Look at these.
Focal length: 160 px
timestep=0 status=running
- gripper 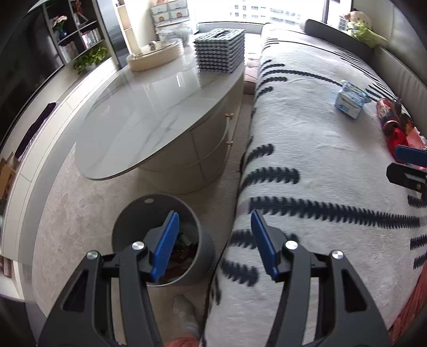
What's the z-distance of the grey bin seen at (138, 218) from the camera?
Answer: about 15.8 in
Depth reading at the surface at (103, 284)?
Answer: about 2.0 in
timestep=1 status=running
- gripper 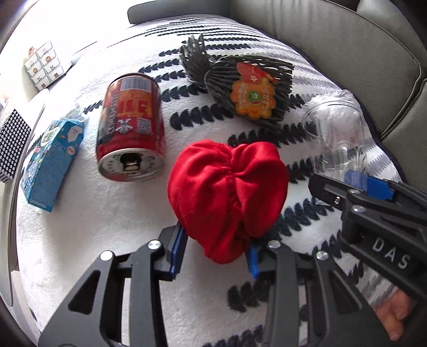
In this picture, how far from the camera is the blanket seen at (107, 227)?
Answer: about 5.1 in
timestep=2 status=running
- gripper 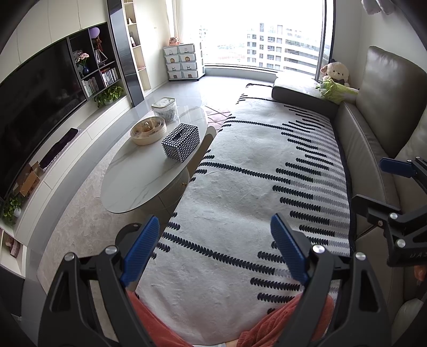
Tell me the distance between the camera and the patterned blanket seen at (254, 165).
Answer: about 28.6 in
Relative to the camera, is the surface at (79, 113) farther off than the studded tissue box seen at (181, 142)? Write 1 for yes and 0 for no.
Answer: 1
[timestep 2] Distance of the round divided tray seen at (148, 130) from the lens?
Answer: about 38.7 in
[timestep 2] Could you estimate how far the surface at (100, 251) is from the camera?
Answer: about 35.1 in
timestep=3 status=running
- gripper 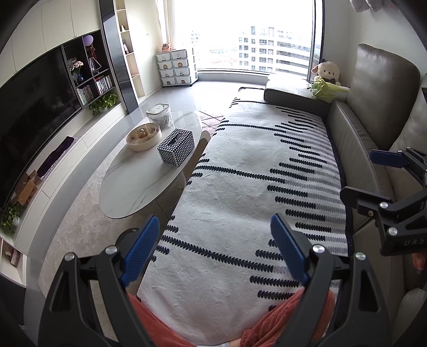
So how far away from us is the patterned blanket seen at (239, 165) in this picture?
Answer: about 30.1 in
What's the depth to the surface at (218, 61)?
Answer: about 109.7 in
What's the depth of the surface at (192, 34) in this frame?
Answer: about 93.7 in
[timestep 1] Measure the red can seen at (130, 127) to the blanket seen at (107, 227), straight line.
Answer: about 3.9 in
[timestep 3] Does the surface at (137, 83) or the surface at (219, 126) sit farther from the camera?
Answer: the surface at (137, 83)
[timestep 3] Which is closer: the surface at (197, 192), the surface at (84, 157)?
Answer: the surface at (197, 192)
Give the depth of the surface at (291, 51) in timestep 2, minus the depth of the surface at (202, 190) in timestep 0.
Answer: 59.8 in
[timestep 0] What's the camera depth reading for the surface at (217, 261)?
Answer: about 20.2 in
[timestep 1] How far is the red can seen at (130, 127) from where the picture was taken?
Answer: about 4.0 in
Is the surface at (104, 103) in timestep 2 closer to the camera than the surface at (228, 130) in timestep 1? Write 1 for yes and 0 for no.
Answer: 0
